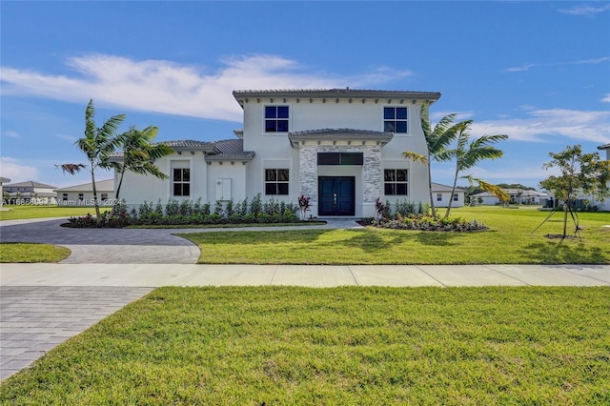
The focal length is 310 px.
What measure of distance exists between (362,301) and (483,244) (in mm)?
7065

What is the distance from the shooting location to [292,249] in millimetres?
9031

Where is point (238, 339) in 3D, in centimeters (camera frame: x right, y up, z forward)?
(-73, -152, 344)

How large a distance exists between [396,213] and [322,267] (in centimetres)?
1173

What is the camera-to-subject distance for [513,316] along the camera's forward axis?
414cm

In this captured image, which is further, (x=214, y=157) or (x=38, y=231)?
(x=214, y=157)

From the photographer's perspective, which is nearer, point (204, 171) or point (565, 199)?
point (565, 199)

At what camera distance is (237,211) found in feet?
57.6

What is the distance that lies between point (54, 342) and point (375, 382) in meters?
3.49

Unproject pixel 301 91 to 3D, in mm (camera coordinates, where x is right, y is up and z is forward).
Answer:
(-198, 6606, 18453)

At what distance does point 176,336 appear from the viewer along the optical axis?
3.54 m

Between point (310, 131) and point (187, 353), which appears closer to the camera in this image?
point (187, 353)

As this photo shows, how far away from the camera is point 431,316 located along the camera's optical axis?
4125 mm

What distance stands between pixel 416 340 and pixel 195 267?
17.6 ft

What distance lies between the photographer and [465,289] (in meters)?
5.43

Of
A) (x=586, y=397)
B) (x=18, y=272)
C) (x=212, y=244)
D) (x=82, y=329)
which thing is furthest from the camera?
(x=212, y=244)

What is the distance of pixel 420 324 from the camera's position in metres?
3.88

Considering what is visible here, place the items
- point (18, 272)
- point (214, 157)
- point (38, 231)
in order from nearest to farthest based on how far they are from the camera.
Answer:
1. point (18, 272)
2. point (38, 231)
3. point (214, 157)

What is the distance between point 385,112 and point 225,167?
10.2m

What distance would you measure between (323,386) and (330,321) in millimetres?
1343

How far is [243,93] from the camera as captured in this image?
18359mm

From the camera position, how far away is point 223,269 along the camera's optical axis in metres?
7.06

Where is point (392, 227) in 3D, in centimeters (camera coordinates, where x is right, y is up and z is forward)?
(393, -110, 1398)
